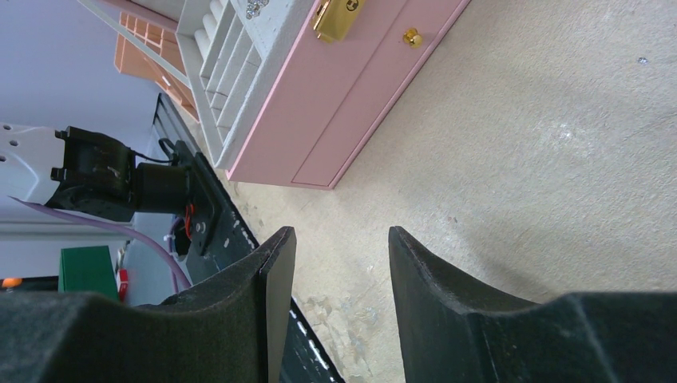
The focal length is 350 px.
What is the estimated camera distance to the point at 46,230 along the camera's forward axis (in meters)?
0.654

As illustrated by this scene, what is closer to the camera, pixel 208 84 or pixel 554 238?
pixel 554 238

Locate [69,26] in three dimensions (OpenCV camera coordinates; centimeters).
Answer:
(-42.6, -26.4, 53.0)

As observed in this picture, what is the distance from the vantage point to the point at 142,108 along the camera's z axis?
2.110 feet

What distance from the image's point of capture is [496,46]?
0.165 metres

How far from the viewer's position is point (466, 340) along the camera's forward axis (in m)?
0.054

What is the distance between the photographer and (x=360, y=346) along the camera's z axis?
0.219 meters

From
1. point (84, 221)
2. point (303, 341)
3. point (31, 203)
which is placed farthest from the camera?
point (84, 221)

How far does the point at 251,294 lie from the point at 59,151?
374 millimetres

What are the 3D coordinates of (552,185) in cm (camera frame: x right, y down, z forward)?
(8.6, -0.5, 14.3)

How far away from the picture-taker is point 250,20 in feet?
0.621

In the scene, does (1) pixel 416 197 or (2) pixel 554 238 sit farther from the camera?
(1) pixel 416 197

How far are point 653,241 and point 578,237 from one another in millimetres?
22

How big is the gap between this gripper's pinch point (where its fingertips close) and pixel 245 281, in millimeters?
68

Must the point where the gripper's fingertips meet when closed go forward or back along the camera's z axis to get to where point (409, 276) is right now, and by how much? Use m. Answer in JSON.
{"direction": "back", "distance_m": 0.048}

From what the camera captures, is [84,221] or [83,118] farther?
[83,118]

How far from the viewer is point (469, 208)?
0.559ft

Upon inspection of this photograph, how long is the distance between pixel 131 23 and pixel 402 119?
0.253 metres

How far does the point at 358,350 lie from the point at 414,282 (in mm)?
148

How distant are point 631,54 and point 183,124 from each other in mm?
557

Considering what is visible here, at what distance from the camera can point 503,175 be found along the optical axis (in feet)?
0.521

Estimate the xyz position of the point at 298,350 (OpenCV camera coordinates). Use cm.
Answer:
(-3.6, 11.7, 26.3)

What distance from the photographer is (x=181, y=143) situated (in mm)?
510

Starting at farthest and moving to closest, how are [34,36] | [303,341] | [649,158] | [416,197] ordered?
[34,36] → [303,341] → [416,197] → [649,158]

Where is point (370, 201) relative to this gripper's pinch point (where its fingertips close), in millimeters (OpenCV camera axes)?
(18, -12, 72)

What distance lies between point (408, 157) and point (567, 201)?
86mm

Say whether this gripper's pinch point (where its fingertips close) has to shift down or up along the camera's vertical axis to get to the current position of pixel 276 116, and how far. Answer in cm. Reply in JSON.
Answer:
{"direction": "up", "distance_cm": 5.7}
